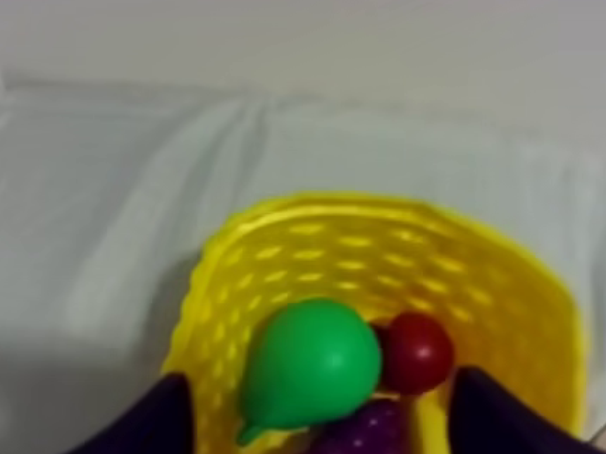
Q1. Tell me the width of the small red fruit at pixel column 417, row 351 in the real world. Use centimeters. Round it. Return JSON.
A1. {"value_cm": 4}

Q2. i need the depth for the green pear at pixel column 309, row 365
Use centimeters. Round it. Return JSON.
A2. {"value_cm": 29}

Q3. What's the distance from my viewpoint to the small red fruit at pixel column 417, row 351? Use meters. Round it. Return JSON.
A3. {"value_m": 0.31}

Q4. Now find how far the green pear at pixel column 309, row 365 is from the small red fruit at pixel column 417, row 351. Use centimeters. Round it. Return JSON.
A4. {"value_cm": 7}

